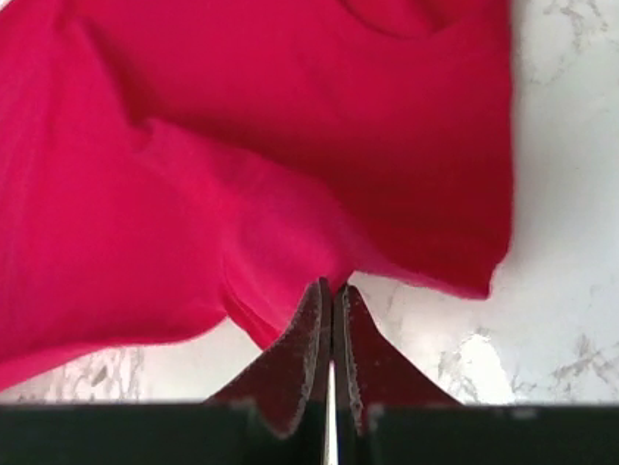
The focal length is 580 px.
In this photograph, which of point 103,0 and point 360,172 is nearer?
point 360,172

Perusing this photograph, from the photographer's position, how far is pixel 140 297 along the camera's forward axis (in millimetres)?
437

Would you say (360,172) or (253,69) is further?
(253,69)

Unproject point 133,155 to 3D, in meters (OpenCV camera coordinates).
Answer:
(-0.137, -0.060, 0.454)

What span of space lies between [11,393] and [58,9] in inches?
14.04

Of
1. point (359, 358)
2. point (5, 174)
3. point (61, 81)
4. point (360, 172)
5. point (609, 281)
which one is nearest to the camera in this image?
point (359, 358)

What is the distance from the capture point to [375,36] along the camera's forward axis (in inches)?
12.50

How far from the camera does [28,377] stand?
51.9 cm

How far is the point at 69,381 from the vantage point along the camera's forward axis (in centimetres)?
50.2

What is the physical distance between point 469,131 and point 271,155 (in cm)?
12.9

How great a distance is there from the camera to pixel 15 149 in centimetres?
55.9

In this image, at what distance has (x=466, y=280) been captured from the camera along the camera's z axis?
0.278 metres

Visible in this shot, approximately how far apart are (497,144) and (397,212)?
6.2cm

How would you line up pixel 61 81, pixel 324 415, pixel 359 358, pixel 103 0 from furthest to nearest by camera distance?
pixel 61 81 → pixel 103 0 → pixel 359 358 → pixel 324 415

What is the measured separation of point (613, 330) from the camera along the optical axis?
0.823 ft

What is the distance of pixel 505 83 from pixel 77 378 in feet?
1.354

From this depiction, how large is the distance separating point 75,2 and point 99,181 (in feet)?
0.534

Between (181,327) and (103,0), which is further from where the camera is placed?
(103,0)

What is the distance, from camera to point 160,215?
16.98 inches

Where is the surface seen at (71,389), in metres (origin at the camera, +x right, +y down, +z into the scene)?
(-0.202, 0.133, 0.500)

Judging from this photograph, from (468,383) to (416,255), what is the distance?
0.071 m

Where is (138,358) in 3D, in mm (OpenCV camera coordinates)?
(-130, 96, 448)

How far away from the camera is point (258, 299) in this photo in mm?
356
